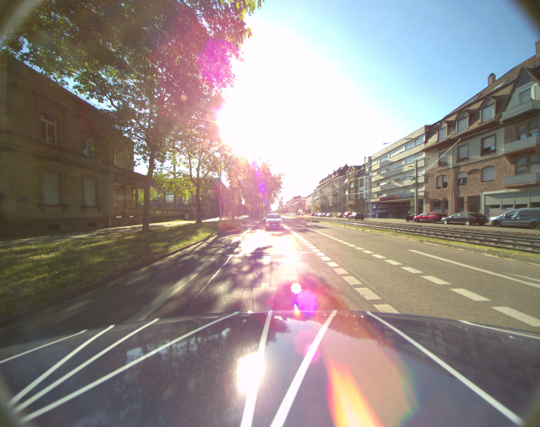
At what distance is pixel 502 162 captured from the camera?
70.4 ft

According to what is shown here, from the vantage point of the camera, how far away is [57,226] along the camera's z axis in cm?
1250

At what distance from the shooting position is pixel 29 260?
5980 mm

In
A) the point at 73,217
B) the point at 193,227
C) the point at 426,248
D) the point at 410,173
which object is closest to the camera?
the point at 426,248

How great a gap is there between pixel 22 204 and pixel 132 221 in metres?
8.66

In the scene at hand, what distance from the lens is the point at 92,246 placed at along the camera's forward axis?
834cm

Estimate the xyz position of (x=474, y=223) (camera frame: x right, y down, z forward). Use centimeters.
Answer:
(2179, 81, 2036)

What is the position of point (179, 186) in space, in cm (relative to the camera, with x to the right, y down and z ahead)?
(-1109, -352, 2286)

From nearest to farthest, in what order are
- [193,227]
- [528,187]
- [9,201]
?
1. [9,201]
2. [193,227]
3. [528,187]

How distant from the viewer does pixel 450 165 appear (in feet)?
90.4

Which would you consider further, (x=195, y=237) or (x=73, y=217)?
(x=73, y=217)

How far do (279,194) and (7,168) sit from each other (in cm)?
6052

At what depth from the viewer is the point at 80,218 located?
13.9 metres

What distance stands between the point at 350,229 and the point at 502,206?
20955 mm

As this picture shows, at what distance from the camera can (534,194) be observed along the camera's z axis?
1886 cm

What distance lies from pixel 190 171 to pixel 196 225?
751cm

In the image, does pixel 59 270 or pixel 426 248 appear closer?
pixel 59 270

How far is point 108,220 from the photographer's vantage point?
52.9 ft

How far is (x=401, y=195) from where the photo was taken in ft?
122

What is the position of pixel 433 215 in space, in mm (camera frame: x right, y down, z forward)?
(21696, 25, 25365)

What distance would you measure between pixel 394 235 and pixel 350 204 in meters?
51.7

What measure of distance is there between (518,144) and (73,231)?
134 ft

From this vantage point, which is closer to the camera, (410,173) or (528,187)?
(528,187)
